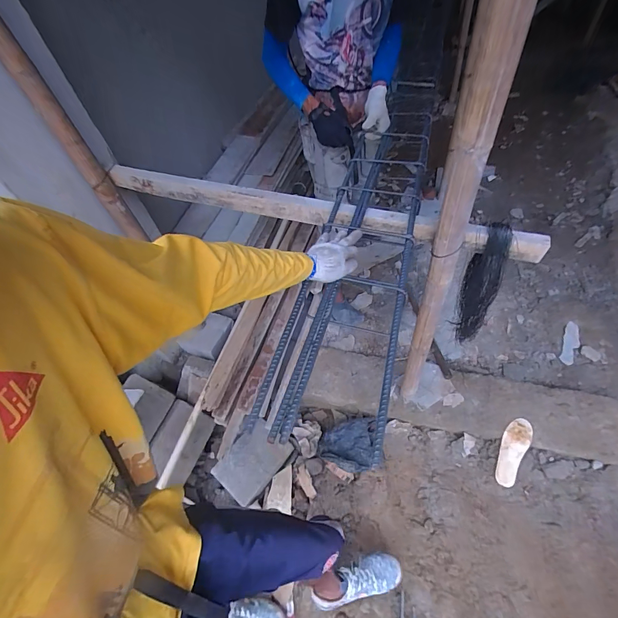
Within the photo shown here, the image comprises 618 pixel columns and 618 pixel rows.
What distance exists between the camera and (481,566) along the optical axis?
1219 mm

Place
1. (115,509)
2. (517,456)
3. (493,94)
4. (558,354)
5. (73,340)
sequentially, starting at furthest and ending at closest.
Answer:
(558,354), (517,456), (493,94), (115,509), (73,340)

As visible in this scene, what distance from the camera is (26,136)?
1000mm

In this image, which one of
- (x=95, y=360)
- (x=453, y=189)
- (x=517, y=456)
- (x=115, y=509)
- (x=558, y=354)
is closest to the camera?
(x=95, y=360)

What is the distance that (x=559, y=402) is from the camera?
1.491 m

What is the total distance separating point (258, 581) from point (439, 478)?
1021mm

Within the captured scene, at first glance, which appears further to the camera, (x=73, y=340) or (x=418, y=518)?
(x=418, y=518)

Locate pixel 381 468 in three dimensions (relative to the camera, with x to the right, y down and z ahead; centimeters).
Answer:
(30.7, 67.5, 146.0)

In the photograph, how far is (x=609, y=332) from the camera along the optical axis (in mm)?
1772

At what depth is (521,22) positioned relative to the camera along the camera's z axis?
1.525ft

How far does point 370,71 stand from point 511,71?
101.7cm

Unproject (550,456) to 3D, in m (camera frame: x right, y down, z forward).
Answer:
(0.967, 0.591, 1.385)

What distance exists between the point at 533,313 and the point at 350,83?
148.3 cm

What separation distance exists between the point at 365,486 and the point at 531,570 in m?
0.616

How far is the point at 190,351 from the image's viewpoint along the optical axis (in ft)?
6.018

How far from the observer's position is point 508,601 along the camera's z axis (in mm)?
1160

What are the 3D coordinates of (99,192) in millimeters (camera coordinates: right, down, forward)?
(-732, -407, 1203)

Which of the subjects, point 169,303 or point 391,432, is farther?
point 391,432

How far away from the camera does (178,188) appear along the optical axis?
3.633 feet

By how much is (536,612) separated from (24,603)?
60.68 inches

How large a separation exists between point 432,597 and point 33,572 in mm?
1384

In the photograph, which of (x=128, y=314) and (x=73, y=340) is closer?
(x=73, y=340)

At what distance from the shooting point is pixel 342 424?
1.553m
